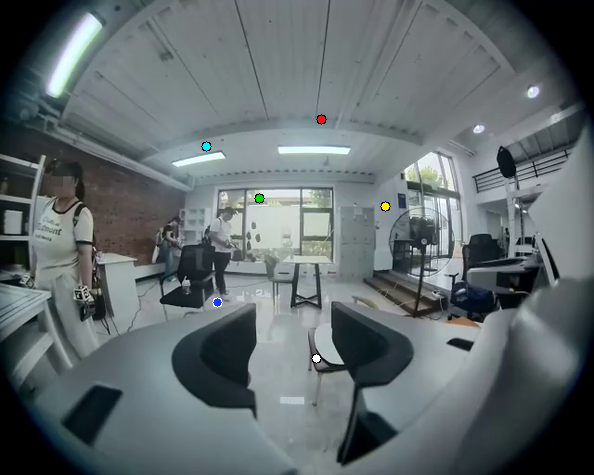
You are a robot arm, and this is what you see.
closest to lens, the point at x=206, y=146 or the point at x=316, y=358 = The point at x=316, y=358.
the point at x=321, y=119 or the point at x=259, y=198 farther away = The point at x=259, y=198.
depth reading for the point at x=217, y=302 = 2.22 m.
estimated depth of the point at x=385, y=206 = 4.32 m.
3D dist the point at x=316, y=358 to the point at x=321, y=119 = 3.03 m.
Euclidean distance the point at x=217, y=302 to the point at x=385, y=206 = 5.37 m.
